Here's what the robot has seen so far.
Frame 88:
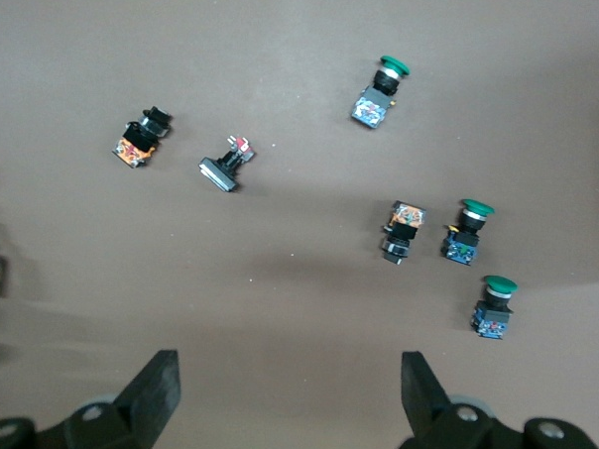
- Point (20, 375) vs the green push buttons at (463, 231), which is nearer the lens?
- The green push buttons at (463, 231).
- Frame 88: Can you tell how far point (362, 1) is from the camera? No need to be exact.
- 0.44 m.
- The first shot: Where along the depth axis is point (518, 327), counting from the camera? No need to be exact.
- 0.52 m.
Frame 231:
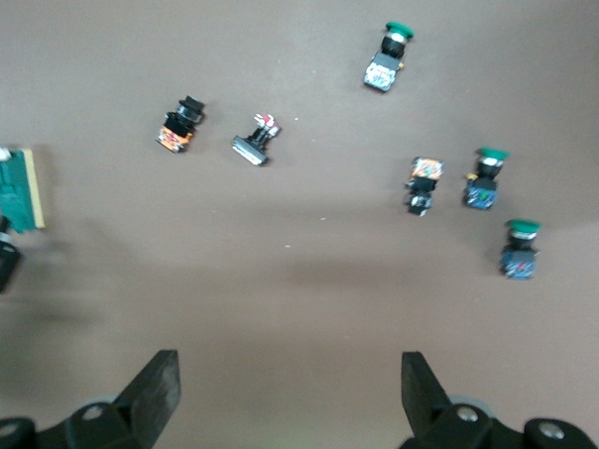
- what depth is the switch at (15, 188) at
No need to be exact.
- 0.56 m.
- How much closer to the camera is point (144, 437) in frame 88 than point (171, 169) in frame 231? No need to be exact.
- 0.44 m.
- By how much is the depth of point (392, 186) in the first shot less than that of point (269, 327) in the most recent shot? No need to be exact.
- 0.11 m.
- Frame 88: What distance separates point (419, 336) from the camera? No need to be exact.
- 0.53 m.
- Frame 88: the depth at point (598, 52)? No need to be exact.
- 0.44 m.
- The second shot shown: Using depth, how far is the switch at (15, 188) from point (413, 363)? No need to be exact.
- 0.63 m.
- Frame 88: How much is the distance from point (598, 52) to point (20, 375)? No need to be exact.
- 0.89 m.
